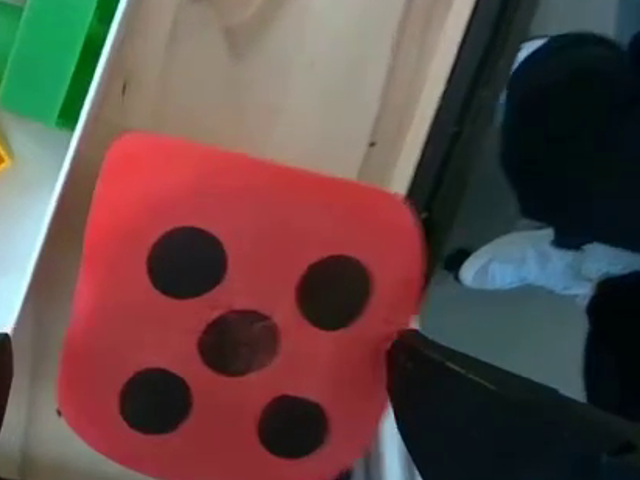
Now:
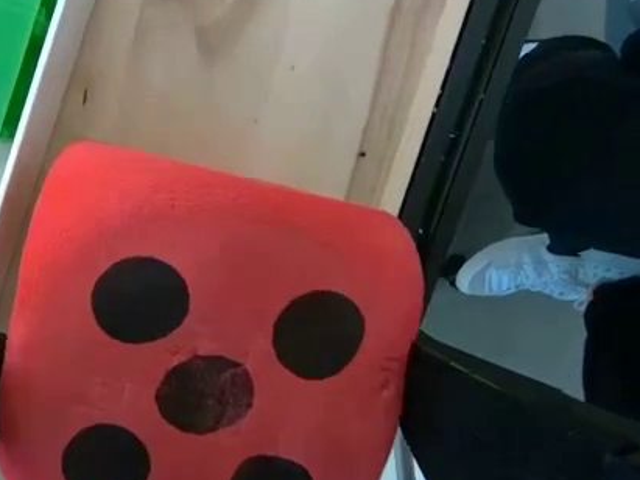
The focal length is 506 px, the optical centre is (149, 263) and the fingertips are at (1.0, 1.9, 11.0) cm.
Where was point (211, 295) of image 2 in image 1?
[245, 259]
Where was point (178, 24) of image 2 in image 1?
[208, 25]
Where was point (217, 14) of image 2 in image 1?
[245, 14]
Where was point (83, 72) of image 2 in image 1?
[122, 67]
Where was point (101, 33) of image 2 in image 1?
[139, 32]
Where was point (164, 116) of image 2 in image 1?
[195, 106]
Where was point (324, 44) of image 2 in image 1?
[341, 43]
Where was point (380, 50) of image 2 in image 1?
[392, 49]
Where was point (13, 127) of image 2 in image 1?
[71, 115]
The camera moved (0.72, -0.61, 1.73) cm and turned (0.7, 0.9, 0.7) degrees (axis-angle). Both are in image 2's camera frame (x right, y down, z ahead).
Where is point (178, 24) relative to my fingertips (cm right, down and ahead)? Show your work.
In image 1: (208, 25)
Lens distortion: small
Corrected for the turn = (208, 25) rotated by (-0.7, -0.9, -0.7) degrees = (197, 32)
Parallax in x = 197 − 178 = 19 px
Pixels from centre = 197 − 149 = 48 px
Depth = (focal length × move right − pixels from centre × move ahead) ÷ parallax = (506 × 0.72 − 48 × 1.73) ÷ 19 = (364.32 − 83.04) ÷ 19 = 281.28 ÷ 19 = 14.8 cm
Right of the camera = (x − centre x) × depth ÷ focal length = (178 − 149) × 14.8 ÷ 506 = 0.8 cm
Down from the camera = (y − centre y) × depth ÷ focal length = (24 − 263) × 14.8 ÷ 506 = -7.0 cm
Offset = (right, down, depth) − fingertips = (0.8, -7.0, 14.8) − (1.0, 1.9, 11.0) = (-0.2, -8.9, 3.8) cm
Is that point where the fingertips would close? no
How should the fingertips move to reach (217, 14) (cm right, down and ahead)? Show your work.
In image 1: (245, 14)
Lens distortion: small
Corrected for the turn = (245, 14) rotated by (-0.7, -0.9, -0.7) degrees = (233, 21)
Parallax in x = 233 − 217 = 16 px
Pixels from centre = 233 − 149 = 84 px
Depth = (focal length × move right − pixels from centre × move ahead) ÷ parallax = (506 × 0.72 − 84 × 1.73) ÷ 16 = (364.32 − 145.32) ÷ 16 = 219 ÷ 16 = 13.7 cm
Right of the camera = (x − centre x) × depth ÷ focal length = (217 − 149) × 13.7 ÷ 506 = 1.8 cm
Down from the camera = (y − centre y) × depth ÷ focal length = (14 − 263) × 13.7 ÷ 506 = -6.7 cm
Offset = (right, down, depth) − fingertips = (1.8, -6.7, 13.7) − (1.0, 1.9, 11.0) = (0.8, -8.6, 2.7) cm
Is that point where the fingertips would close? no
